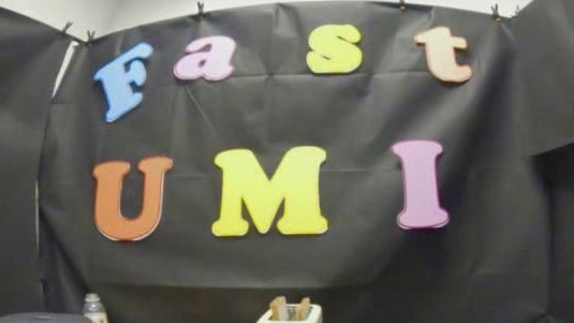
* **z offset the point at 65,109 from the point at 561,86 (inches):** 17
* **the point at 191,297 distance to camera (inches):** 38
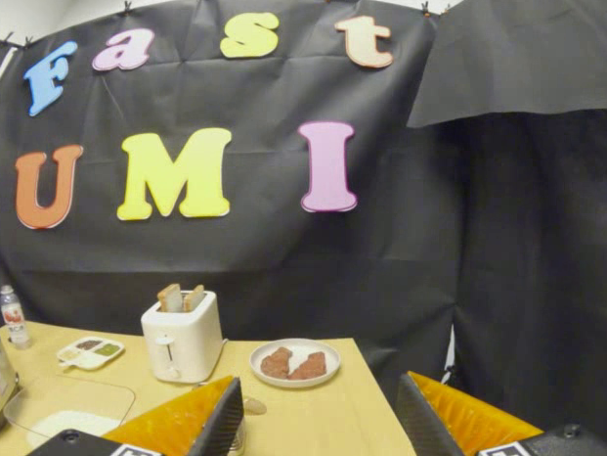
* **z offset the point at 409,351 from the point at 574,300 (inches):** 20
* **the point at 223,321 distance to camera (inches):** 36
